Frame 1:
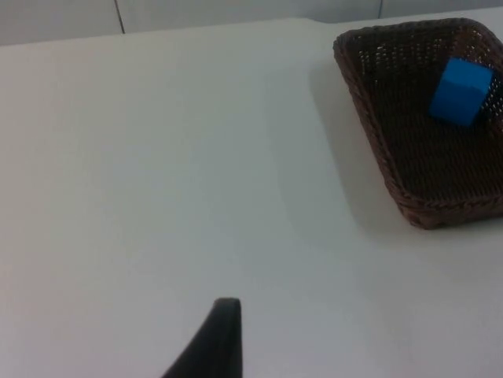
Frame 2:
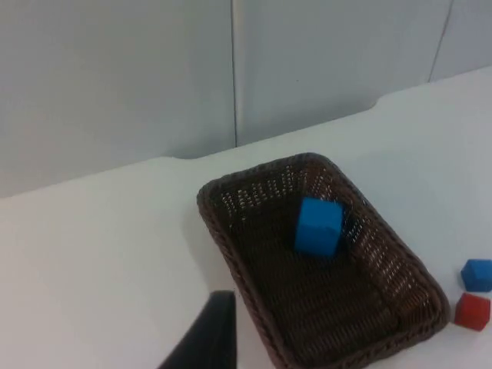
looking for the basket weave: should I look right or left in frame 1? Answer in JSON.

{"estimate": "right"}

